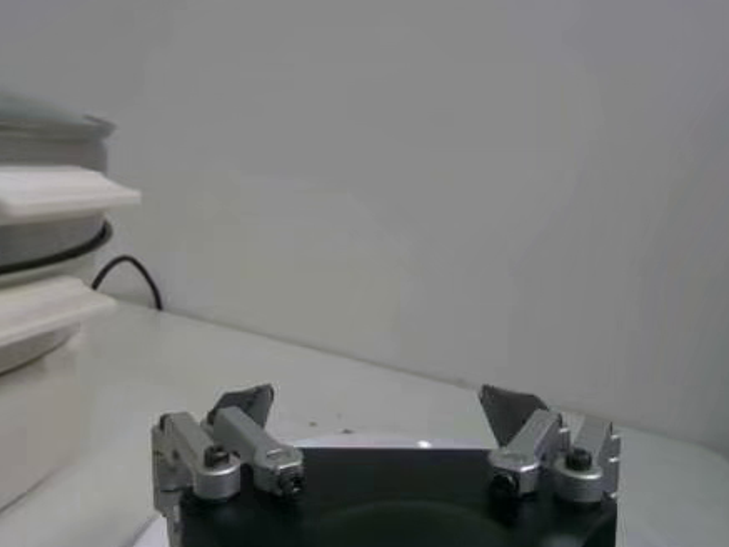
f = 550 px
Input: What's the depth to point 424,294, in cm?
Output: Roughly 57.9 cm from the viewpoint.
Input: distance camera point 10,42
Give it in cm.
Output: It's roughly 64.2 cm from the lens.
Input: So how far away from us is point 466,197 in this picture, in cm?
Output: About 54.9 cm from the camera.
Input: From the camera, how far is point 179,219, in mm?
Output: Estimated at 630 mm.
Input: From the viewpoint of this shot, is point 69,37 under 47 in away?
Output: yes
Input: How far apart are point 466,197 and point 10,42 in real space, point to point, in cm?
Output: About 57.4 cm.
